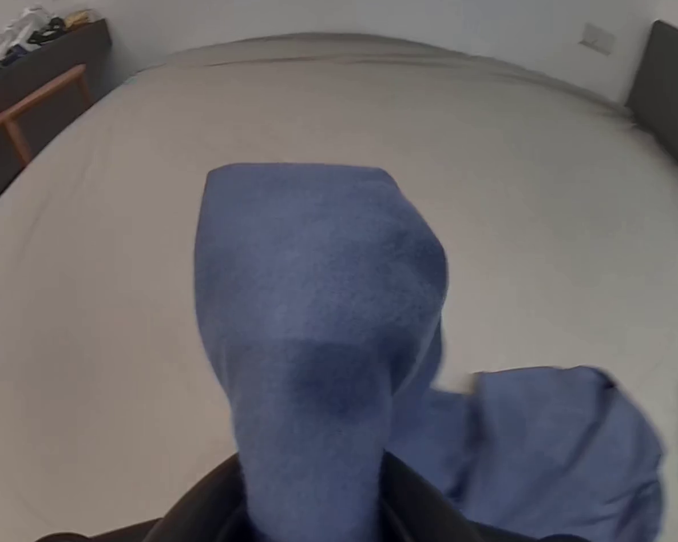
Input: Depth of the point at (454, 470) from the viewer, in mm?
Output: 185 mm
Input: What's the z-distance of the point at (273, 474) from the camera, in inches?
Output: 2.6 in
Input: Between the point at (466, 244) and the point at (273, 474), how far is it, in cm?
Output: 33.7 cm
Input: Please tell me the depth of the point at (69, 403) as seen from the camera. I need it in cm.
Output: 21.0 cm
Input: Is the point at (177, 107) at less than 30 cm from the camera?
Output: no
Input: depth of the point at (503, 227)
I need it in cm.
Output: 37.6 cm
